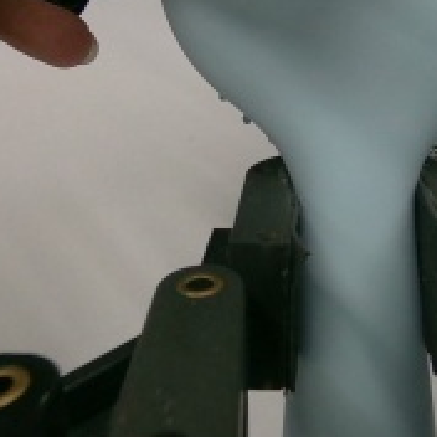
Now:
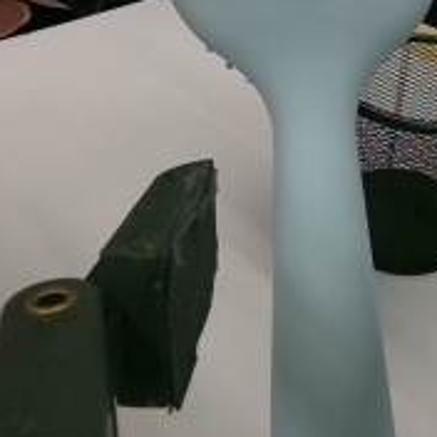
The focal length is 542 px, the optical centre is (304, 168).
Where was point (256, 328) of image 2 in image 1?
hidden
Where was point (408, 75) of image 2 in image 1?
hidden
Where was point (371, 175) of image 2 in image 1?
hidden
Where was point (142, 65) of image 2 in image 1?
[141, 51]
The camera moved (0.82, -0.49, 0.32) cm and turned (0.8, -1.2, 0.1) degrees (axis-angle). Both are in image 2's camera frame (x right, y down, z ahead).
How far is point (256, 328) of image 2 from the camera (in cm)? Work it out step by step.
In image 1: hidden, so can't triangulate
Estimated depth ≈ 26.0 cm
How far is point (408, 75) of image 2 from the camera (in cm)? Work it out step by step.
In image 1: hidden, so can't triangulate
Estimated depth ≈ 29.8 cm
